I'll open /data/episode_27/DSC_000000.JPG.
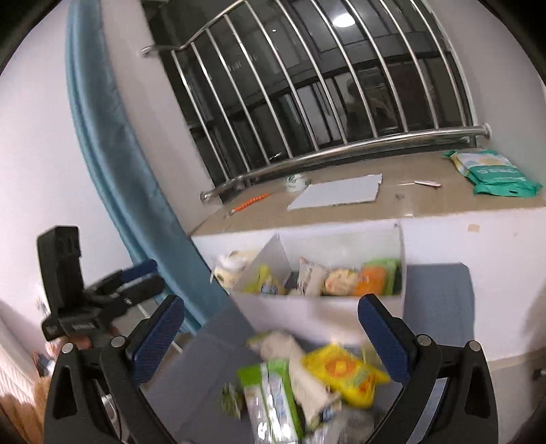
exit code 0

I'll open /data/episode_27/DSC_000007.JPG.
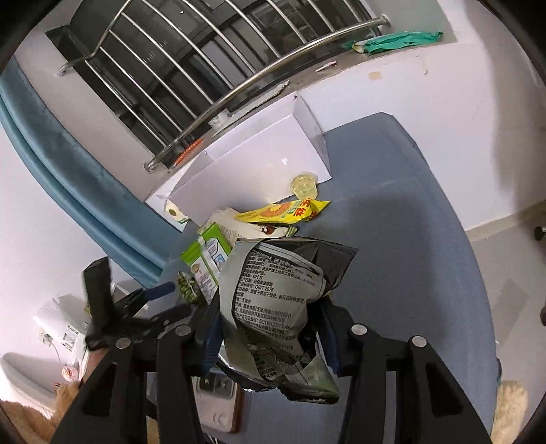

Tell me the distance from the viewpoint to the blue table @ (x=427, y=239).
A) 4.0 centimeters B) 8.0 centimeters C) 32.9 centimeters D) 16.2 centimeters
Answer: D
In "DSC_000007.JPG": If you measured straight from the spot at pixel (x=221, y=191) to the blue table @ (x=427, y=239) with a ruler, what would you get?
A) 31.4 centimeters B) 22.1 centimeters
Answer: A
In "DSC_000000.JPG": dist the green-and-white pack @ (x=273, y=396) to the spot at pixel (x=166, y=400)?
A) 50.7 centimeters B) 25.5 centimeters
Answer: B
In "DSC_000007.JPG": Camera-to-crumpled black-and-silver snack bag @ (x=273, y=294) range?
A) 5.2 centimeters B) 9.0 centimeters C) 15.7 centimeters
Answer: B
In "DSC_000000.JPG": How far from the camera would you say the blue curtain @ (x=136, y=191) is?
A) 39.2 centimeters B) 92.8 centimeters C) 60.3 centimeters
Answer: C
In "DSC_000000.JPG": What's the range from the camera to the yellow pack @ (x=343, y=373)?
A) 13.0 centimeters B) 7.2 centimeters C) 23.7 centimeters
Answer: C
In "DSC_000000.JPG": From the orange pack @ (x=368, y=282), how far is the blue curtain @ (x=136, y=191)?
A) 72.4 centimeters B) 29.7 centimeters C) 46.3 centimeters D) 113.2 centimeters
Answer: A
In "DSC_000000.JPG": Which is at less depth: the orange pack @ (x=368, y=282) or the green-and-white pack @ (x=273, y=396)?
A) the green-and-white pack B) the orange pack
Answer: A
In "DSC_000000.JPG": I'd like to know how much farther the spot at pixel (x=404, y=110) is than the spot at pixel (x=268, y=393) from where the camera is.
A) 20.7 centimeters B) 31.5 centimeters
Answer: B
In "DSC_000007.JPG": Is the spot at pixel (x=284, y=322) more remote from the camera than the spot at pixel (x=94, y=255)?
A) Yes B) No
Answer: B
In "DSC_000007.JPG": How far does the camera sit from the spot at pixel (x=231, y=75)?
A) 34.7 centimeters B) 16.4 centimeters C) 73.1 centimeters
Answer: C
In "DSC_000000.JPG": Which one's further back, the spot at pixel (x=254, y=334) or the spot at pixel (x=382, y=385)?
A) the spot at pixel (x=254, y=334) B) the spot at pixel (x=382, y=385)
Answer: A
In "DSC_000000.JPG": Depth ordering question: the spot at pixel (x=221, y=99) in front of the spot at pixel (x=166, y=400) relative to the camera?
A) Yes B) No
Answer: B
